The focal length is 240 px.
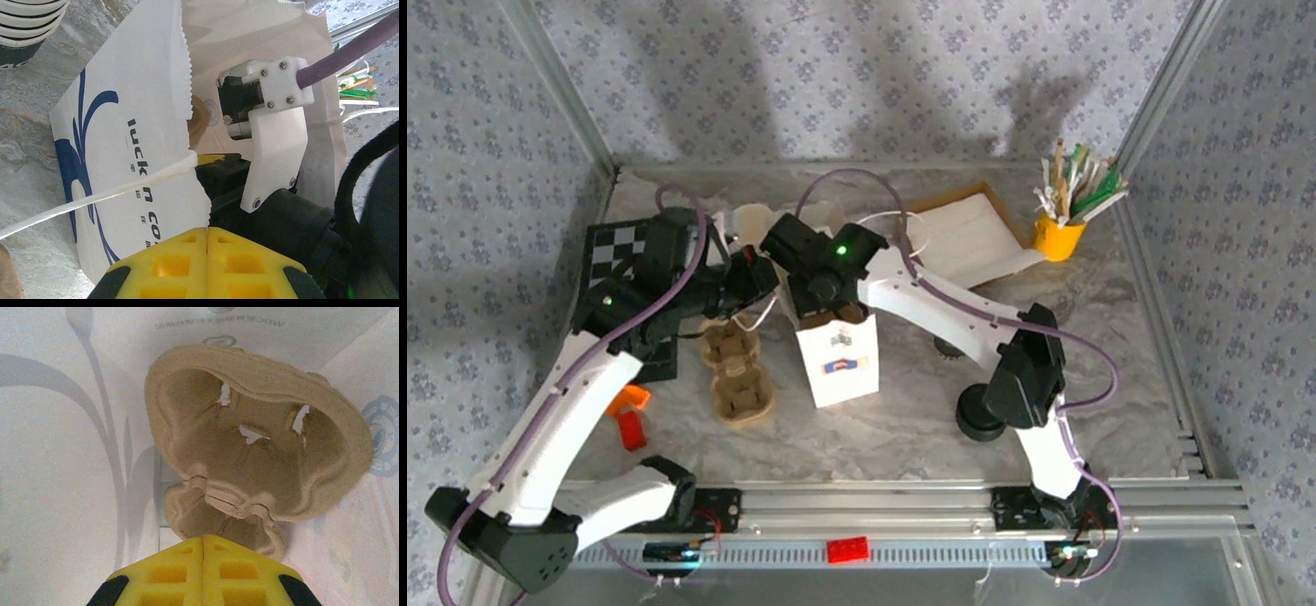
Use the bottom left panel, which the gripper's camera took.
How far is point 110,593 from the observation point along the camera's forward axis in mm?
56

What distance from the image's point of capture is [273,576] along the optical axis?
0.204 feet

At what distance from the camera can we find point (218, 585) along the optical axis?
59mm

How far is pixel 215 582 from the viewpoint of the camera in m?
0.061

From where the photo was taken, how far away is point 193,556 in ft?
0.244

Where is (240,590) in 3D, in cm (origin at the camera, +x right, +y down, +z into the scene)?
(1.0, 3.2, 5.8)

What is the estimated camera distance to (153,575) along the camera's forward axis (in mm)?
69

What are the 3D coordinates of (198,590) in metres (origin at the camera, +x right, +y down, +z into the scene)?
(0.000, 0.032, 0.057)

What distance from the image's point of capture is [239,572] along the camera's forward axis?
72mm

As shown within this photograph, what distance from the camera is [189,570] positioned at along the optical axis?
67 millimetres

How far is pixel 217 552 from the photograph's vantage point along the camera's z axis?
77mm

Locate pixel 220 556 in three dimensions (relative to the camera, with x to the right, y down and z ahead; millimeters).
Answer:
(6, 30, 74)

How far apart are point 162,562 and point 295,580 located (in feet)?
0.120
